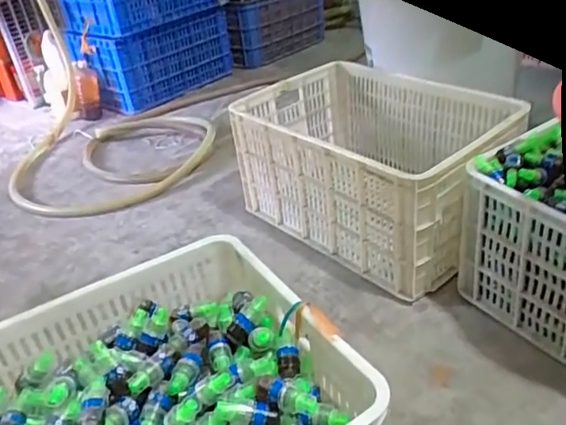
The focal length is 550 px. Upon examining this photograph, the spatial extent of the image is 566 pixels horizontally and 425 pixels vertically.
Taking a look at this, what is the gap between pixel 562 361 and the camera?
96.4cm

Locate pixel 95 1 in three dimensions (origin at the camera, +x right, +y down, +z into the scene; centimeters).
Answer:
(-65.5, -73.8, 190.7)

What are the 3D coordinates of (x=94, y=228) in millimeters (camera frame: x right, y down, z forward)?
(-532, 46, 1541)

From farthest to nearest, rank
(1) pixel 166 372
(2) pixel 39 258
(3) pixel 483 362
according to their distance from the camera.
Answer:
(2) pixel 39 258, (3) pixel 483 362, (1) pixel 166 372

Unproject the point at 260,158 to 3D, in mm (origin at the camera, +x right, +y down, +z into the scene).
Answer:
(-57, -135, 1372)

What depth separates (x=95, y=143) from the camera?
6.515ft

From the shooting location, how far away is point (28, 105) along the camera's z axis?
7.743 feet

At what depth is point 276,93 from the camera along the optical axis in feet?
4.833

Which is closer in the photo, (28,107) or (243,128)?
(243,128)

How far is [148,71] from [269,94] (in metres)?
0.922

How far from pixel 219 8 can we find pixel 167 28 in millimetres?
414

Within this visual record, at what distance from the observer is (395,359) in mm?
1037

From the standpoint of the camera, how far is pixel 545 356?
100.4 cm

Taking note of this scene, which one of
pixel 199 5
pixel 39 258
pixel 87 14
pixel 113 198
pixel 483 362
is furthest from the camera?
pixel 199 5

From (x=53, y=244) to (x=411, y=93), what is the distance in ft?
3.383

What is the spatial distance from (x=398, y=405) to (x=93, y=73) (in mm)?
1708

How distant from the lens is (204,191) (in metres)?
1.627

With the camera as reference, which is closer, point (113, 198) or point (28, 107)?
point (113, 198)

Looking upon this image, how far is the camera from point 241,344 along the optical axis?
0.768 metres

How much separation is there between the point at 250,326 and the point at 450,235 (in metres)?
0.542

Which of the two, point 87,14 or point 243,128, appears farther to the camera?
point 87,14

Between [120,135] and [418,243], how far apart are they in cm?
131.4

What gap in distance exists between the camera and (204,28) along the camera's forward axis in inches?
93.30
